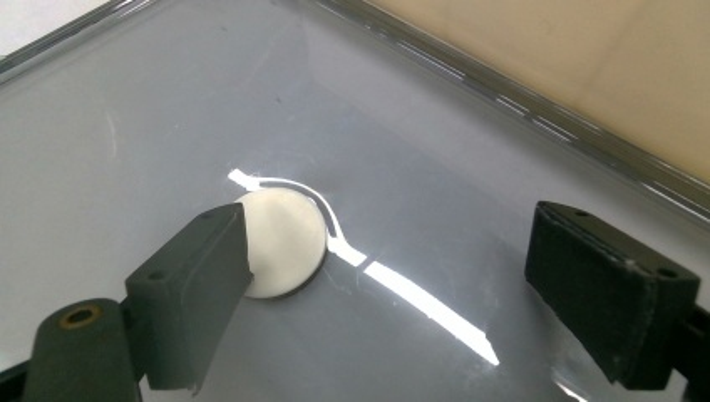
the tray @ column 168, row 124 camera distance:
14.0 cm
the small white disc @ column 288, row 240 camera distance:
11.0 cm
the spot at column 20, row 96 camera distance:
15.1 cm
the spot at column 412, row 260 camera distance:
11.0 cm
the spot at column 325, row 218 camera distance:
11.8 cm
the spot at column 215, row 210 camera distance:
8.2 cm
